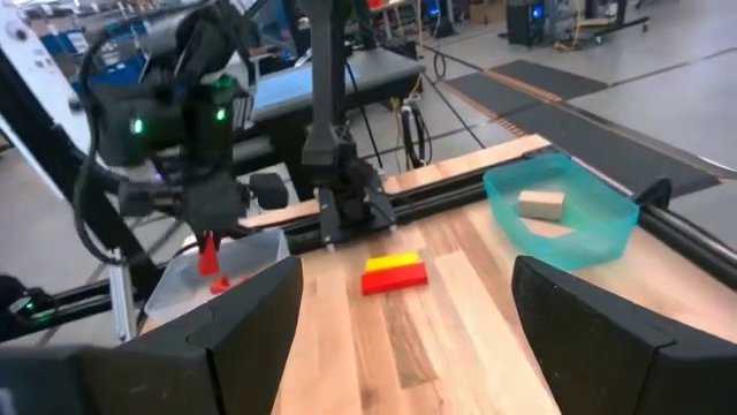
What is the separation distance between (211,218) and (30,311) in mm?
485

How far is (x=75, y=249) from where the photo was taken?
2509 mm

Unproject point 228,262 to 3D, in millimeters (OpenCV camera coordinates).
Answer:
(-233, 85, 605)

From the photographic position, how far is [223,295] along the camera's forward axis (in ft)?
0.262

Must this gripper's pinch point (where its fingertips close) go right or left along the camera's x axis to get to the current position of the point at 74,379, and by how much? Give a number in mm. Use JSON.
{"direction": "left", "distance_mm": 40}

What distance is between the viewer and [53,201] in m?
3.425

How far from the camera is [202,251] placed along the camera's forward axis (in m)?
0.506

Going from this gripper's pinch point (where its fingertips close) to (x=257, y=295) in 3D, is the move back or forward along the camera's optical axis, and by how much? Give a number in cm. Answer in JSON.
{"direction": "back", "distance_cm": 3.0}

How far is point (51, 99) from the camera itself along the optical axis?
3.189 m

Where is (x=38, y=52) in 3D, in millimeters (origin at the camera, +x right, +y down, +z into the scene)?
(-2825, -1327, 3138)

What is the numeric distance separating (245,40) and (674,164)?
2595 millimetres

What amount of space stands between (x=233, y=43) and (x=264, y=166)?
602 mm

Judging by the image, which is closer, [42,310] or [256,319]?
[256,319]

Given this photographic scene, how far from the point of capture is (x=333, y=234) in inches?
24.09

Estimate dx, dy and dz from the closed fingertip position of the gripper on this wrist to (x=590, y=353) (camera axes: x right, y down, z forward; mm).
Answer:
(32, 10, -36)

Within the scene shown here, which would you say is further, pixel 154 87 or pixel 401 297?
pixel 401 297

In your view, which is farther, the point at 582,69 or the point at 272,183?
the point at 582,69

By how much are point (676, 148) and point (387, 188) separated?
2.431 metres

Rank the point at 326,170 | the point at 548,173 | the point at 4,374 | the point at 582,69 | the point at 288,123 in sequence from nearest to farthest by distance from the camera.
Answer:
the point at 4,374, the point at 326,170, the point at 548,173, the point at 288,123, the point at 582,69

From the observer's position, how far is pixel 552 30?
4.501m

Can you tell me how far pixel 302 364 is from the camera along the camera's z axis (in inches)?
17.38

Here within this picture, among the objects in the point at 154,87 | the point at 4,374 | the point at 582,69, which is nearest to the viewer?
the point at 4,374

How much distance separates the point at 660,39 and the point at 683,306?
15.762 feet

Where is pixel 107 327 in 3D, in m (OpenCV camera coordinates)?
(-0.422, 0.188, 0.590)

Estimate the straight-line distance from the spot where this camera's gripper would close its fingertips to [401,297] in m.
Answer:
0.397

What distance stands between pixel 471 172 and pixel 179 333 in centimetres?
68.4

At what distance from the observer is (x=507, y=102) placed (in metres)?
3.470
